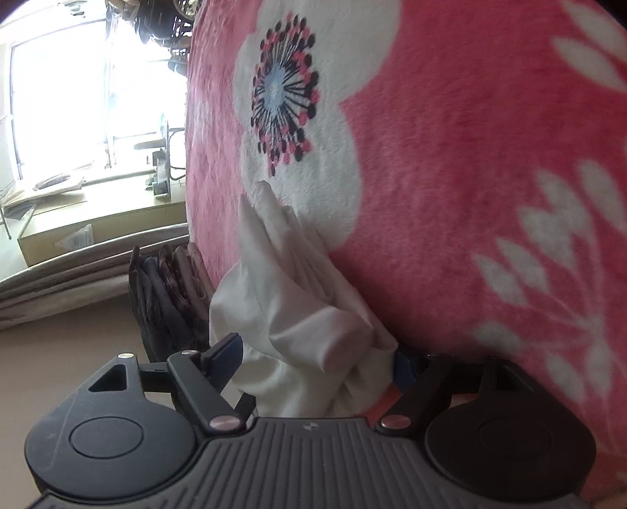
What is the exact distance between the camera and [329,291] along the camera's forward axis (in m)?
0.127

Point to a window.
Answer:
(78, 86)

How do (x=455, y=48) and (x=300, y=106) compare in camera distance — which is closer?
(x=455, y=48)

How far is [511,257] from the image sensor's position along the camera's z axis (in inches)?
2.91

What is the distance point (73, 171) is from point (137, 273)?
229.4cm

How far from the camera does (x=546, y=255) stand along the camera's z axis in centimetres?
6.2

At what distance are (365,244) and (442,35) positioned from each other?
94 millimetres

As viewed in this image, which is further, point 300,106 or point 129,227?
point 129,227

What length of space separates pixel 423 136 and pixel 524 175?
3.9 centimetres

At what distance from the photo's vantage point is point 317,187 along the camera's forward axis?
15.5 centimetres

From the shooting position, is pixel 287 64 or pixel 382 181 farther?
pixel 287 64

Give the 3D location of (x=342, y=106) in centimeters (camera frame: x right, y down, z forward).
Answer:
(1.4, -7.6, 12.1)

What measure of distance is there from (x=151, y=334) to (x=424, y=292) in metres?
0.482

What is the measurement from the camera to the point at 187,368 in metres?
0.085

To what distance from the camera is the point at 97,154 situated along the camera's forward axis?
7.282 feet

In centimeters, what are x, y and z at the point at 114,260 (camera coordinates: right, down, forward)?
(-108.0, -5.0, 134.3)

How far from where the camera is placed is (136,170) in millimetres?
2072

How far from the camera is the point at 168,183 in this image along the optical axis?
1.736m
